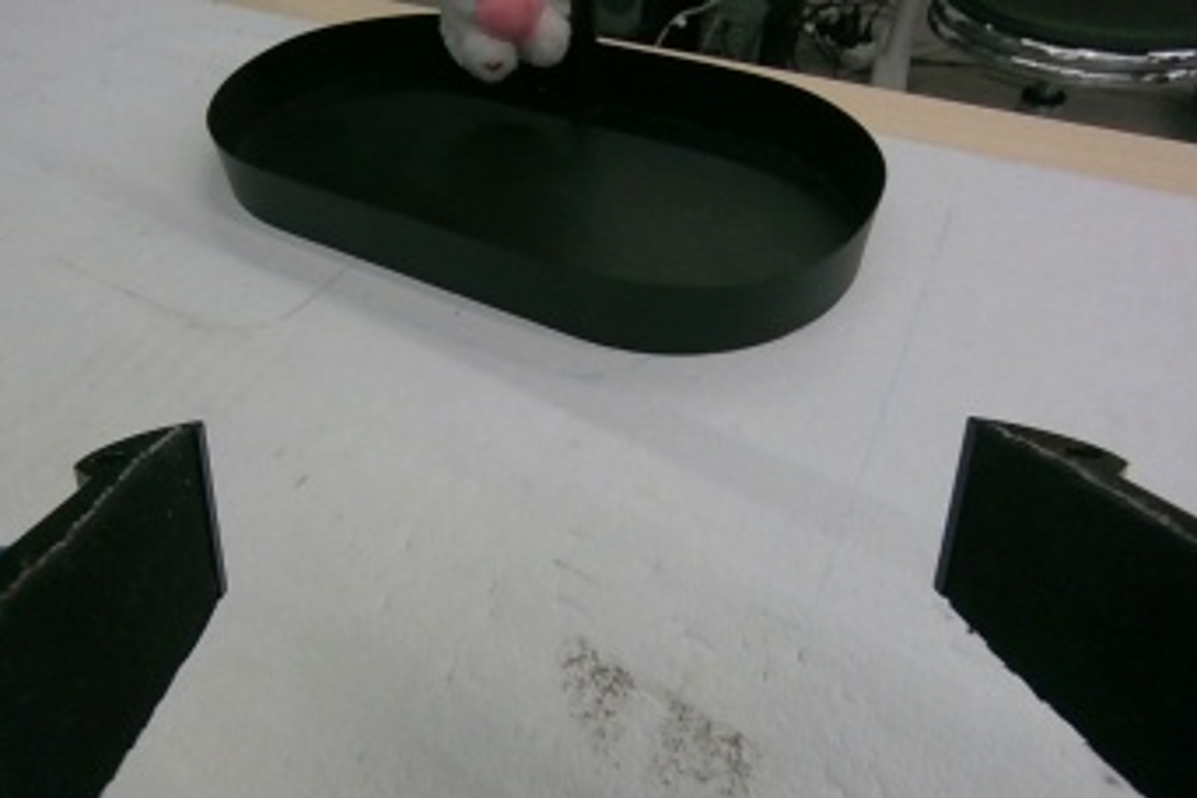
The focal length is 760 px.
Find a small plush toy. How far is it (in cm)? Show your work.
Pixel: (509, 43)
Edges: (446, 42), (568, 42)
Apparent size = 568 - 446 = 122 px
Actual size ≈ 5.6 cm
Depth = focal length * actual size / apparent size = 760 * 5.6 / 122 = 34.9 cm
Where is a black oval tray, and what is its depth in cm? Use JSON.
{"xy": [635, 194], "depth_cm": 32.2}
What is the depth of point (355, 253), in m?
0.307
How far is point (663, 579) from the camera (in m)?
0.204
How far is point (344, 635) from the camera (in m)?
0.200
